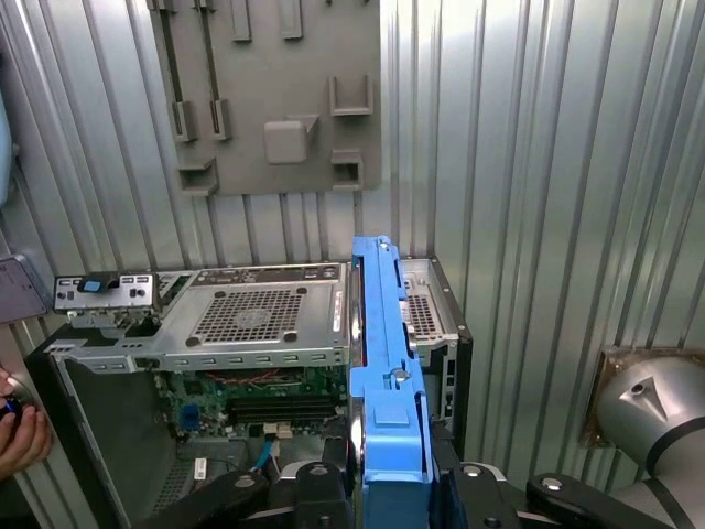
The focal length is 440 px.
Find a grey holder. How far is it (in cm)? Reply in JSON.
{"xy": [288, 138], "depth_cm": 30.1}
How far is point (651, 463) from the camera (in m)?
0.496
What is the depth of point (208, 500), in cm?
9.7
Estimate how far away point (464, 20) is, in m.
0.399
